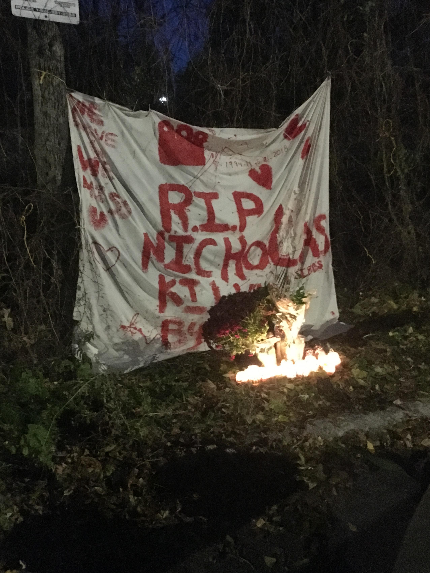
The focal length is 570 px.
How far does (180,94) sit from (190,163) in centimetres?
116

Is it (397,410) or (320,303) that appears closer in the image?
(397,410)

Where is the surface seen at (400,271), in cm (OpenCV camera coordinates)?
(216, -18, 663)

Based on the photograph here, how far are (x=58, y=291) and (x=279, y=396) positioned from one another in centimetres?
196

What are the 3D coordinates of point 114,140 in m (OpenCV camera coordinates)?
(-0.81, -1.18, 4.51)

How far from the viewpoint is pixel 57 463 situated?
3520 millimetres

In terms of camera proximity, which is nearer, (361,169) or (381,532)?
(381,532)

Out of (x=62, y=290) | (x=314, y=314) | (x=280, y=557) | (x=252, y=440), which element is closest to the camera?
(x=280, y=557)

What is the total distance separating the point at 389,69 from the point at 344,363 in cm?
336

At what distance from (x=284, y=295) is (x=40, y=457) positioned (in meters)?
2.28

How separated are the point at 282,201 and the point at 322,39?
2.03 m

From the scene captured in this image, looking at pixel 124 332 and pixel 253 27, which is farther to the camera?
pixel 253 27

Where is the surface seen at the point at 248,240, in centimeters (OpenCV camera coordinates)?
(32, -43, 526)

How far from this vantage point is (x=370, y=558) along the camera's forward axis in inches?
109

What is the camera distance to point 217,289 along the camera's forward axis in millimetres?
5143

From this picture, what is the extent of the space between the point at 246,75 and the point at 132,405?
3447mm

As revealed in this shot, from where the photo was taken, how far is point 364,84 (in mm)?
6122

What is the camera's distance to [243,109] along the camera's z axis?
562cm

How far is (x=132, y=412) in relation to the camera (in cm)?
409

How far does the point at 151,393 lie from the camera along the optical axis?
14.5ft

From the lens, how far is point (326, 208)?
5.67 m

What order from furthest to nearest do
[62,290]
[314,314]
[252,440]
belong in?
[314,314]
[62,290]
[252,440]

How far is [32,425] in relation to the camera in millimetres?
3652
